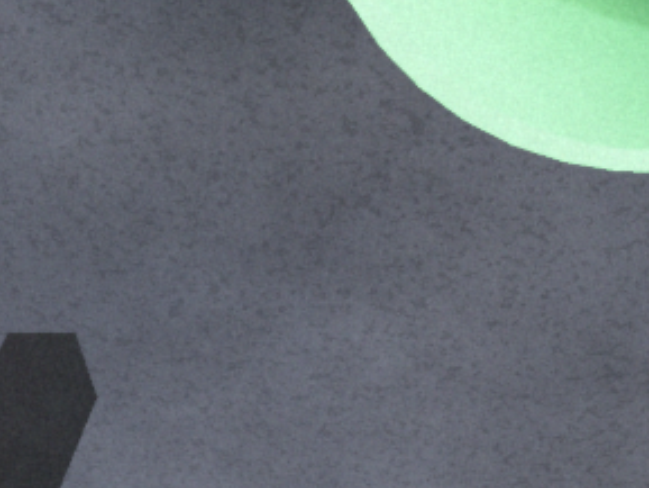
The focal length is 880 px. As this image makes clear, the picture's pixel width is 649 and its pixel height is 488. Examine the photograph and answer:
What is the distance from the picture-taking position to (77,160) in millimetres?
230

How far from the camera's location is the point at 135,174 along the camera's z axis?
230mm

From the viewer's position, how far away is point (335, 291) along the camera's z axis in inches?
9.78

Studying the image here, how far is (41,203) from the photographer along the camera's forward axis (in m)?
0.24

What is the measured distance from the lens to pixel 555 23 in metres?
0.11

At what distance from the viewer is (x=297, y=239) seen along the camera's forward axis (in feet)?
0.78

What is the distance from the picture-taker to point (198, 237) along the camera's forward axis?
0.24 meters

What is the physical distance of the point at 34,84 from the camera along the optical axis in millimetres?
216
